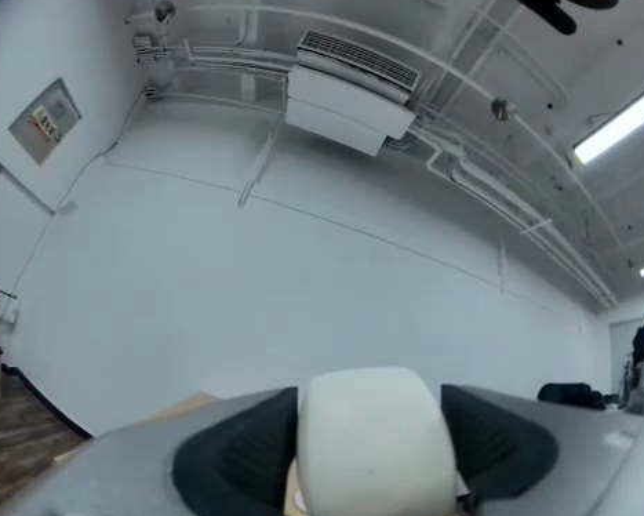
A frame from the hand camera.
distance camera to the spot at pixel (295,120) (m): 1.6
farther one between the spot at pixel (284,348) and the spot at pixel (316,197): spot at pixel (316,197)
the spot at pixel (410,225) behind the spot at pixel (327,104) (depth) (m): 0.3
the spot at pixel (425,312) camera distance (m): 1.4
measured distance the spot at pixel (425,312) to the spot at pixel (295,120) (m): 1.9
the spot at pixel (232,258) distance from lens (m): 1.4
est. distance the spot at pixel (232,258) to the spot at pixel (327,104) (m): 1.3
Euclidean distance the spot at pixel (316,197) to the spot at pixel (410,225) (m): 0.8
